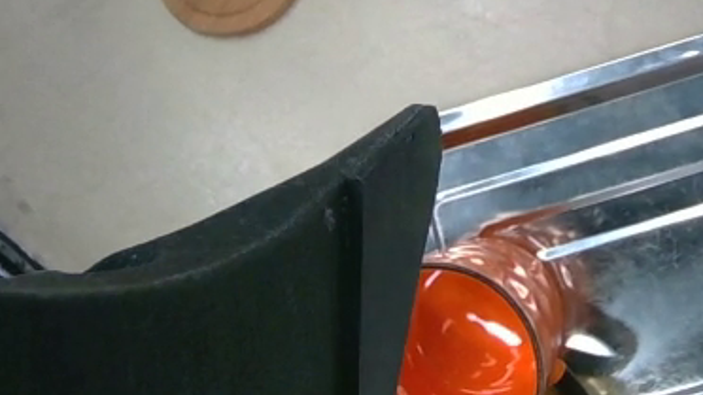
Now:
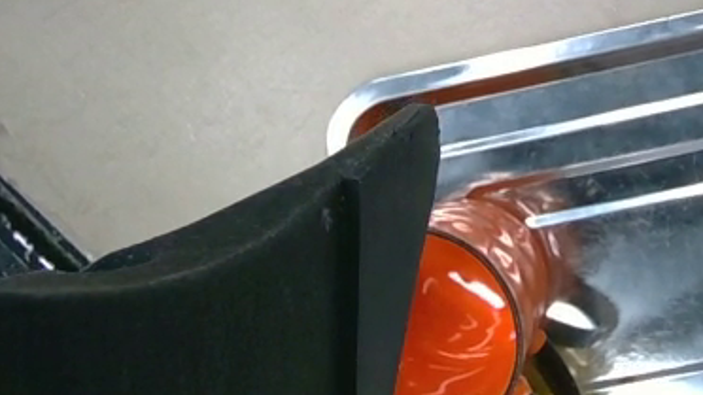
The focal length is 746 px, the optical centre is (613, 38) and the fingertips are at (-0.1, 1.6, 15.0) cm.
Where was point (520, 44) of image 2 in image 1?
[519, 84]
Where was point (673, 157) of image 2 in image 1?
[674, 181]
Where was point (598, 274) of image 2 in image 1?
[611, 301]
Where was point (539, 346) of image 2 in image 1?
[559, 375]
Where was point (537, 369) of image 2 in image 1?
out of view
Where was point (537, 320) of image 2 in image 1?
[556, 350]
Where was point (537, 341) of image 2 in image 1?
[557, 370]
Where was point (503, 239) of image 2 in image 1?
[517, 271]
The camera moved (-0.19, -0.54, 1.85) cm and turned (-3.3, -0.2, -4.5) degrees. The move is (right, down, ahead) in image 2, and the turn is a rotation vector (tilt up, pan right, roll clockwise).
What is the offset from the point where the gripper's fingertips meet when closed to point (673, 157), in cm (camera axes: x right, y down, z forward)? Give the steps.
In image 1: (674, 181)
Lens distortion: small
Without the rotation = (674, 181) rotated by (3.3, 0.2, 4.5) degrees = (666, 141)
Disparity in y = 141 − 157 = -16 px
Pixels from centre = 141 − 38 = 103 px
Depth = (focal length × move down − pixels from centre × move ahead) / disparity = (746 × (-0.54) − 103 × 1.85) / (-16) = (-402.84 − 190.55) / (-16) = -593.39 / (-16) = 37.1 cm
Right of the camera = (x − centre x) × depth / focal length = (673 − 613) × 37.1 / 746 = 3.0 cm
Down from the camera = (y − centre y) × depth / focal length = (157 − 38) × 37.1 / 746 = 5.9 cm
From the fingertips = (right, down, depth) − fingertips = (3.0, 5.9, 37.1) − (-0.1, 1.6, 15.0) = (3.1, 4.3, 22.1) cm
Between the fingers? no
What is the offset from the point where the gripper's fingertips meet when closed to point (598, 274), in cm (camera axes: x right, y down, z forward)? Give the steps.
In image 1: (611, 301)
Lens distortion: small
Without the rotation = (611, 301) rotated by (3.3, 0.2, 4.5) degrees = (595, 253)
Disparity in y = 253 − 274 = -21 px
Pixels from centre = 253 − 38 = 215 px
Depth = (focal length × move down − pixels from centre × move ahead) / disparity = (746 × (-0.54) − 215 × 1.85) / (-21) = (-402.84 − 397.75) / (-21) = -800.59 / (-21) = 38.1 cm
Right of the camera ≈ -0.8 cm
Down from the camera ≈ 12.2 cm
From the fingertips = (right, down, depth) − fingertips = (-0.8, 12.2, 38.1) − (-0.1, 1.6, 15.0) = (-0.7, 10.6, 23.1) cm
Between the fingers? no
